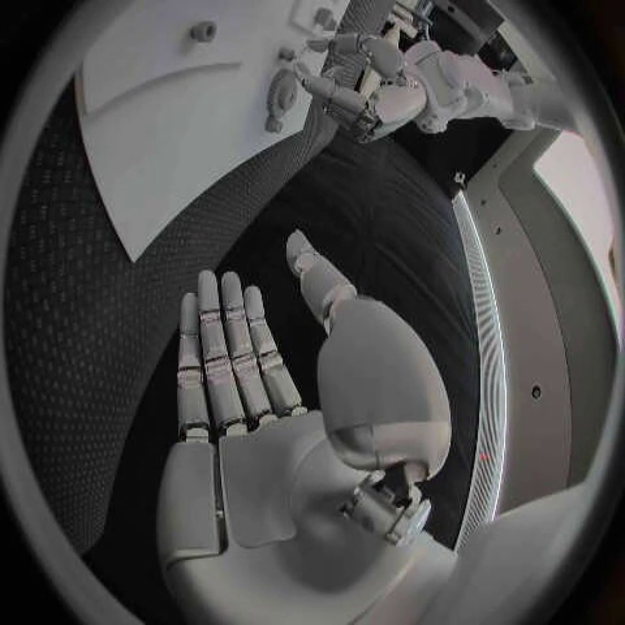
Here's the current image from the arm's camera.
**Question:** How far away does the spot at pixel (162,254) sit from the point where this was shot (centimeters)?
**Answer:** 14.6 centimeters from the camera.

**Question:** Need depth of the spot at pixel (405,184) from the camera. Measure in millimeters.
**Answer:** It's roughly 1563 millimeters from the lens.

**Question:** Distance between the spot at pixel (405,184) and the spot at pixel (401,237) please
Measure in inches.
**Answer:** Looks like 35.0 inches.

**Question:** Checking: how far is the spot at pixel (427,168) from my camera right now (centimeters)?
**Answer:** 222.3 centimeters, roughly.

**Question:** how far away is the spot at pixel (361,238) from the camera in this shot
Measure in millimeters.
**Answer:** It's 989 millimeters away.

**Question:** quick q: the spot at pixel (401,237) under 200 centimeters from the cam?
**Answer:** yes

